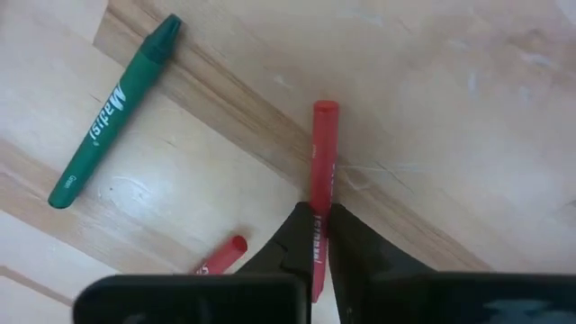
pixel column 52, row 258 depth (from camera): 13cm
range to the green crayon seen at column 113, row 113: 9cm
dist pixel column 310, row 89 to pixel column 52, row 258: 14cm
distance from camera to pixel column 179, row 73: 9cm
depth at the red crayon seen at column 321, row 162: 9cm
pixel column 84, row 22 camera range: 8cm
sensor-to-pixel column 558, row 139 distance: 9cm
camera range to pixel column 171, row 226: 12cm
